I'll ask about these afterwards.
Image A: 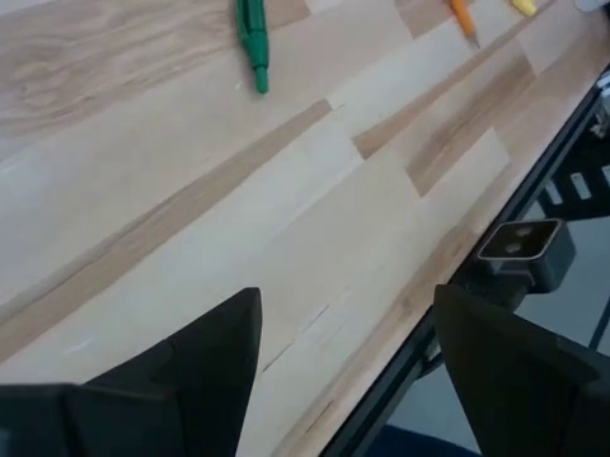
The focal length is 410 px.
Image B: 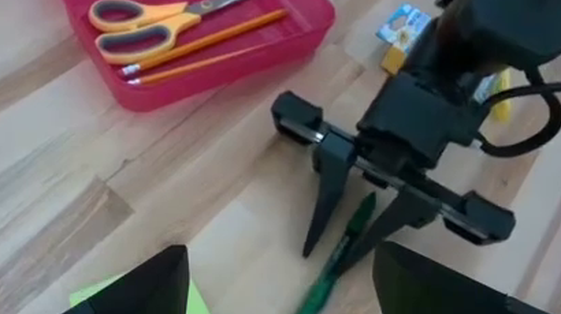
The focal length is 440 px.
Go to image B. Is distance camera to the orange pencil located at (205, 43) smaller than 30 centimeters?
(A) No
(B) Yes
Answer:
A
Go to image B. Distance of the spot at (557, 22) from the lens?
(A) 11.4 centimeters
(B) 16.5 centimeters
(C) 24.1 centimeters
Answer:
C
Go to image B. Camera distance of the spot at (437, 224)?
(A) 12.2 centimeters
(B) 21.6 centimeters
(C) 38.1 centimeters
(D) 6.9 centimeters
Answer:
C
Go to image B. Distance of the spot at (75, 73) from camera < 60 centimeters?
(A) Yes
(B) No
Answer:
A
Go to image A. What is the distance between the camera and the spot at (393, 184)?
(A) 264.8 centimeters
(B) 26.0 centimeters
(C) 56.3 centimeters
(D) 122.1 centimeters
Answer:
B
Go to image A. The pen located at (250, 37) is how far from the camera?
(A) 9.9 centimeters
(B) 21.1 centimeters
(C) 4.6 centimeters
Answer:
B
